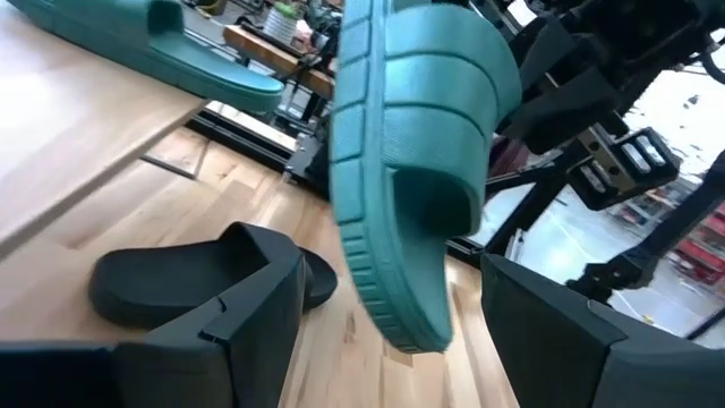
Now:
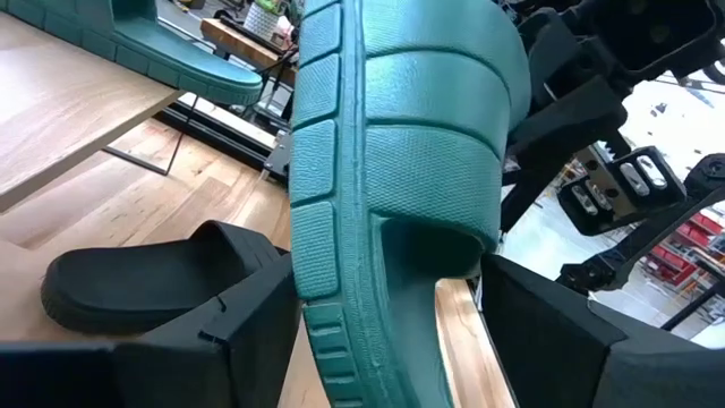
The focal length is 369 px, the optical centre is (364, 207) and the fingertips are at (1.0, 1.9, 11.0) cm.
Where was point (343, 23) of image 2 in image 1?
[371, 35]
